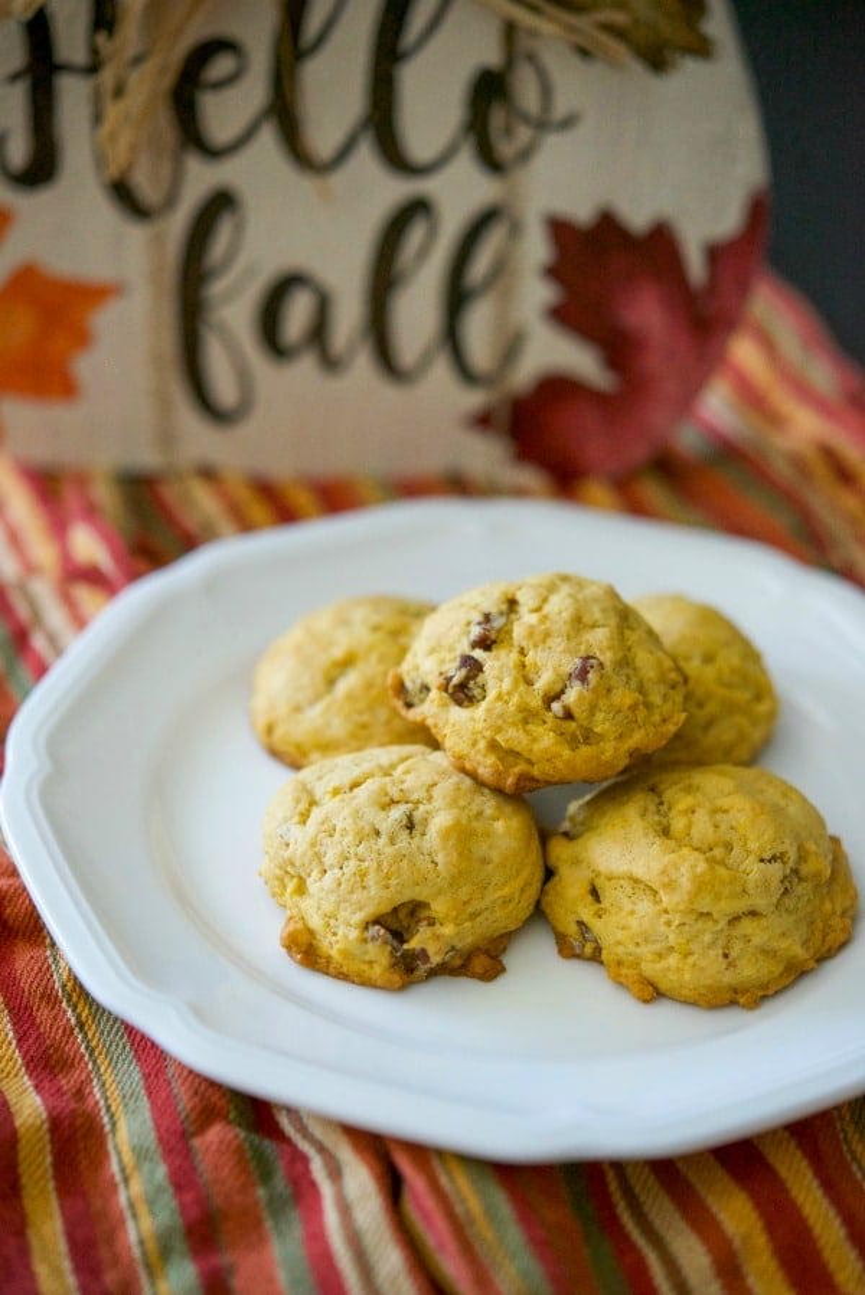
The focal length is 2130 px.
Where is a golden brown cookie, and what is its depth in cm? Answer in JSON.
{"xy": [699, 883], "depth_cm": 43.7}
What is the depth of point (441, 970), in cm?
44.5
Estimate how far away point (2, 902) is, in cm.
46.1
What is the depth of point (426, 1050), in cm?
43.0
